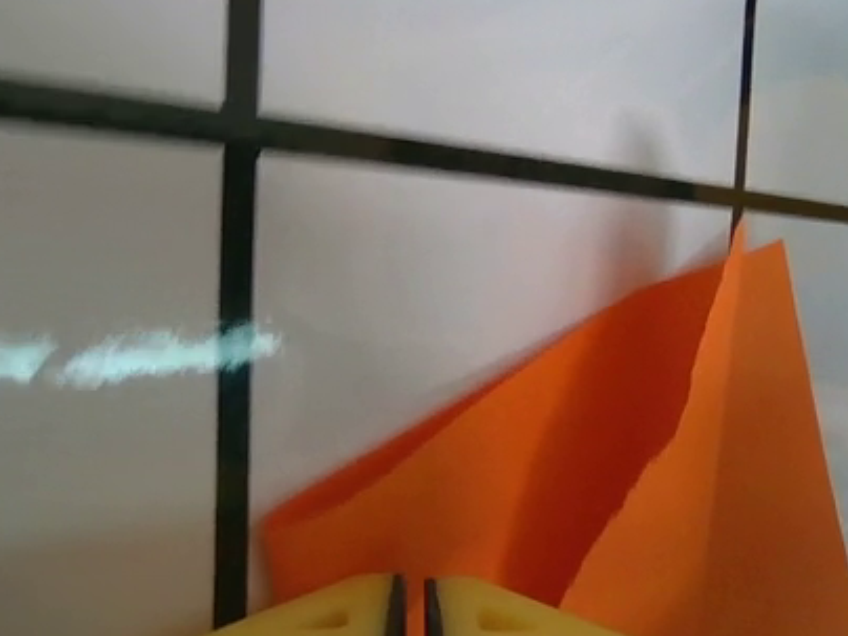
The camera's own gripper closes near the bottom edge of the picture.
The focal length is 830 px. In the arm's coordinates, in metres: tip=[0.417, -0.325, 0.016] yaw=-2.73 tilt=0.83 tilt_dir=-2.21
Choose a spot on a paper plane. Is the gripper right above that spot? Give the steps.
Paper plane: at (723, 475)
Where the gripper would land: (383, 598)
Offset right in the picture ≈ 0.077 m
Offset up in the picture ≈ 0.000 m
Picture right, in the arm's axes = (cos(yaw), sin(yaw)) = (cos(-2.73), sin(-2.73)) = (-0.916, -0.400)
Picture up, in the arm's axes = (-sin(yaw), cos(yaw)) = (0.400, -0.916)
Move = offset right × picture right + offset up × picture up = 0.077 × (-0.916, -0.400) + 0.000 × (0.400, -0.916) = (-0.071, -0.031) m
Goal = tip + move = (0.417, -0.325) + (-0.071, -0.031) = (0.346, -0.356) m
Distance to move = √((-0.071)² + (-0.031)²) = 0.077 m
Lined up (within 0.02 m)? 0.077 ≥ 0.02, so no
